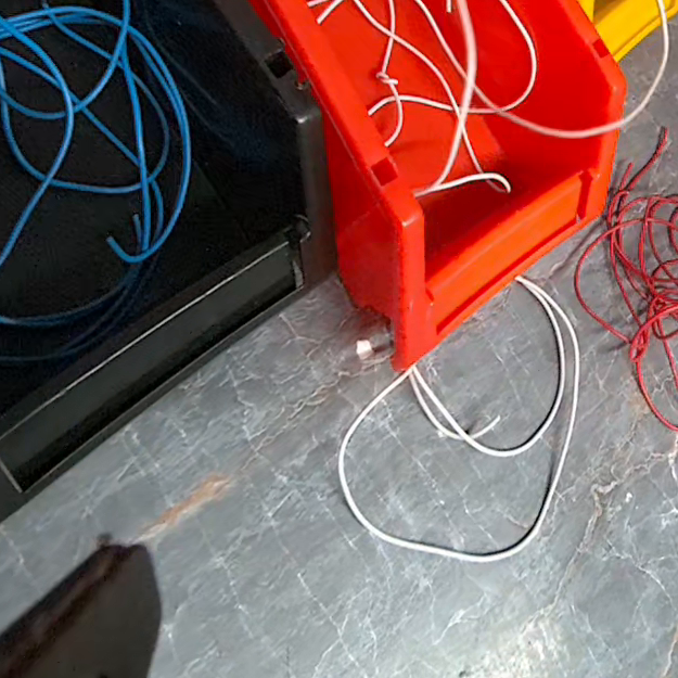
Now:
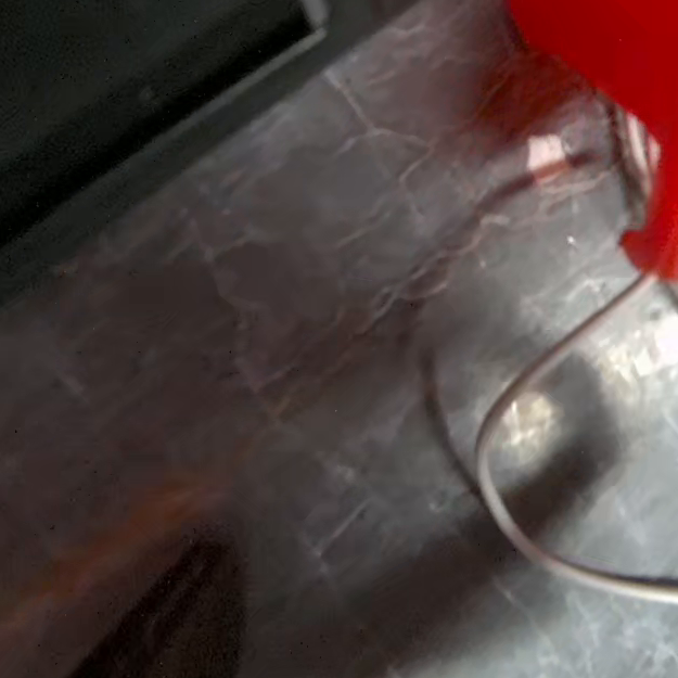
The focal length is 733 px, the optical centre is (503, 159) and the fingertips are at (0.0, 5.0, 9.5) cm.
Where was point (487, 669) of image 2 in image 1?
[342, 581]
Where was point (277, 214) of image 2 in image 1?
[261, 368]
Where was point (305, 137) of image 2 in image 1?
[273, 339]
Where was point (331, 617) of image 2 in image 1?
[274, 546]
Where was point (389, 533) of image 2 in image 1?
[300, 508]
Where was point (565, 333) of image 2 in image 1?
[373, 421]
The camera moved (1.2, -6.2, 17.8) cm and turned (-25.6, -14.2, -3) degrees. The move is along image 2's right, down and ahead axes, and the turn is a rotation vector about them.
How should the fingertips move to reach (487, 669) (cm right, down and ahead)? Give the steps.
In image 1: (342, 581)
Lens distortion: small
Without the rotation = (342, 581) rotated by (25.6, 14.2, 3) degrees = (527, 206)
Disparity in y = 206 − 669 = -463 px
Pixels from centre = 206 − 159 = 47 px
Depth = (focal length × move down − pixels from centre × move ahead) ÷ disparity = (733 × (-6.2) − 47 × 17.8) ÷ (-463) = (-4544.6 − 836.6) ÷ (-463) = -5381.2 ÷ (-463) = 11.6 cm
Right of the camera ≈ -0.2 cm
Down from the camera ≈ 7.6 cm
From the fingertips = (right, down, depth) − fingertips = (-0.2, 7.6, 11.6) − (0.0, 5.0, 9.5) = (-0.2, 2.6, 2.1) cm
Between the fingers? no
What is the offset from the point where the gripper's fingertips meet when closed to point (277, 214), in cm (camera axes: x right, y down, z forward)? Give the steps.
In image 1: (261, 368)
Lens distortion: small, but non-square pixels can throw off triangulation
Estimated depth ≈ 9.7 cm
Right of the camera = (x − centre x) × depth ÷ focal length = (277 − 503) × 9.7 ÷ 733 = -3.0 cm
Down from the camera = (y − centre y) × depth ÷ focal length = (214 − 159) × 9.7 ÷ 733 = 0.7 cm
From the fingertips = (right, down, depth) − fingertips = (-3.0, 0.7, 9.7) − (0.0, 5.0, 9.5) = (-3.0, -4.3, 0.2) cm
Between the fingers? no
